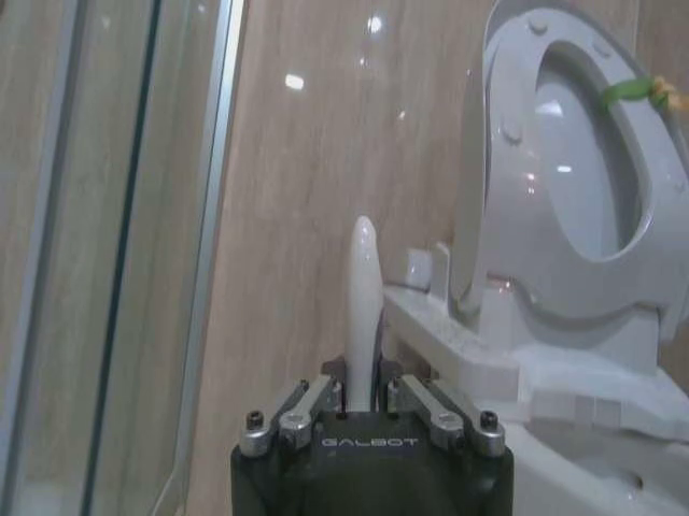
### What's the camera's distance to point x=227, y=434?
76.3 cm

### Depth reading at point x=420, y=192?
87.5 cm

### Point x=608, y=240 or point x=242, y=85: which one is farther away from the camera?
Point x=242, y=85

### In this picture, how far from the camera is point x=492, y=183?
49.6 cm

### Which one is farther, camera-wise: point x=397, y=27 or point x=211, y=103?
Point x=397, y=27

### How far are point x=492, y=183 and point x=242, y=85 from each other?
59.0 cm

